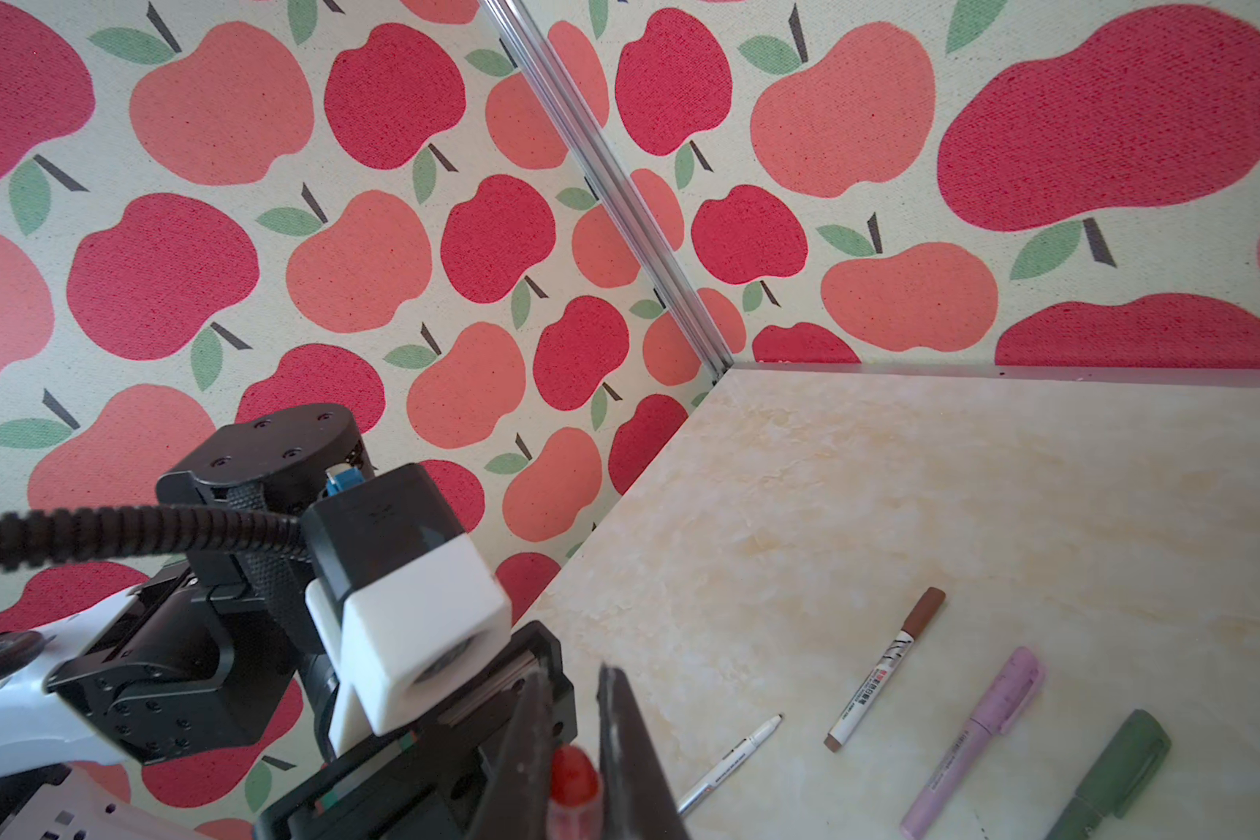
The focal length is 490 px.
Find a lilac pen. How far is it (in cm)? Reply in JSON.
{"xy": [1016, 683], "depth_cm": 31.3}
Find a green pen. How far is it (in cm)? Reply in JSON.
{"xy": [1124, 769], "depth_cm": 26.2}
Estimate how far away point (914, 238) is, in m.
0.507
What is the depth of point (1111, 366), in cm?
45.0
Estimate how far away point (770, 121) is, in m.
0.539
